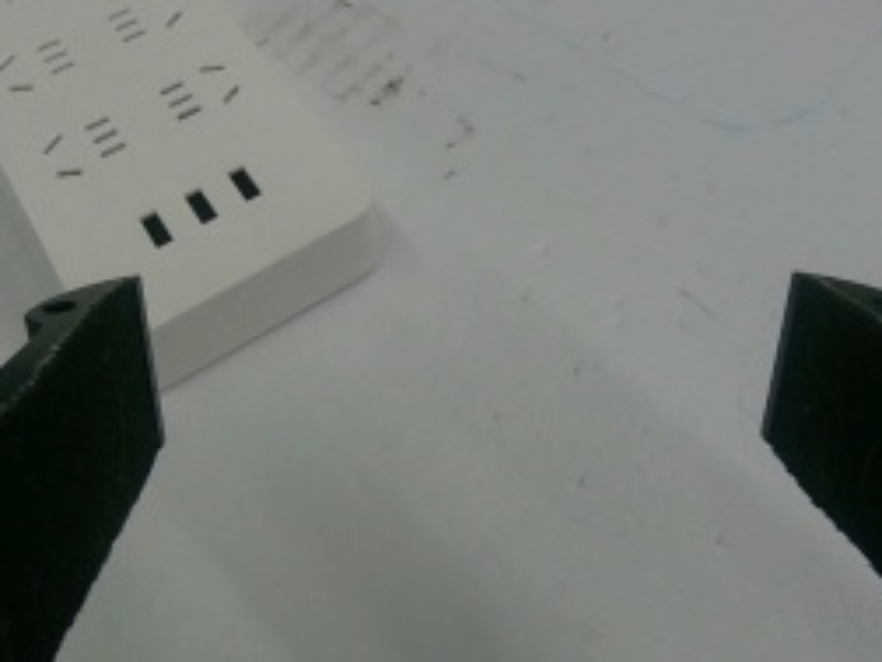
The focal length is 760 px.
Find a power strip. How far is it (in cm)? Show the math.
Location: (187, 187)
Endpoints: (6, 174), (247, 38)
Apparent size = sqrt((247 - 6)**2 + (174 - 38)**2) = 277 px
True size ~ 8.5 cm
Depth = focal length * true size / apparent size = 760 * 8.5 / 277 = 23.3 cm
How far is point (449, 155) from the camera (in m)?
0.26
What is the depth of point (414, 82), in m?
0.27
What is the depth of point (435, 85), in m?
0.27
